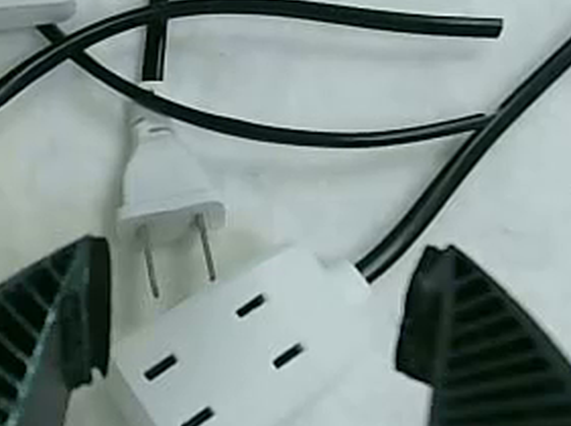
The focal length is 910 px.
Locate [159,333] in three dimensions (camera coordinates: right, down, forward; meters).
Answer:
(-0.025, 0.024, 0.182)

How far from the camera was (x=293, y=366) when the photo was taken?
0.183 meters

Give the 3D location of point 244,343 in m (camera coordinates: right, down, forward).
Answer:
(-0.008, 0.026, 0.183)

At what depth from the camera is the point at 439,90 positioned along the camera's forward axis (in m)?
0.225

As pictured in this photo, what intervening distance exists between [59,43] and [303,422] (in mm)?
103

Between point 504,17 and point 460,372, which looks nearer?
point 460,372

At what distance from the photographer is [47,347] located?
0.361 feet

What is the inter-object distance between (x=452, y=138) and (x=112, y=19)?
86mm

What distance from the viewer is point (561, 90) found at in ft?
0.744

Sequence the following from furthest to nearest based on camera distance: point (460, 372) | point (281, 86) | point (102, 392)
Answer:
point (281, 86) → point (102, 392) → point (460, 372)

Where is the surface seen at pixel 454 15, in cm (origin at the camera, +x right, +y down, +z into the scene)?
(4.0, -4.8, 22.4)

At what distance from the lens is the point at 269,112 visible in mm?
222

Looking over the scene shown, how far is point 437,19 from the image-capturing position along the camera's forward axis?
0.222 meters

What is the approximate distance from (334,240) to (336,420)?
0.130 ft

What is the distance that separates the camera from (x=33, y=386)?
0.337 feet

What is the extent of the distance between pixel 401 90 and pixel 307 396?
82 mm

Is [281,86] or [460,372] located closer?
[460,372]

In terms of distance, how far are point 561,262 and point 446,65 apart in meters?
0.053

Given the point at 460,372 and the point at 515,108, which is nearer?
the point at 460,372

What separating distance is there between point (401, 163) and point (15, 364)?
132mm

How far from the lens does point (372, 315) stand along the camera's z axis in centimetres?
20.8

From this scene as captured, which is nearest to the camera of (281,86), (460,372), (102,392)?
(460,372)

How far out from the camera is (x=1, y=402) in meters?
0.097
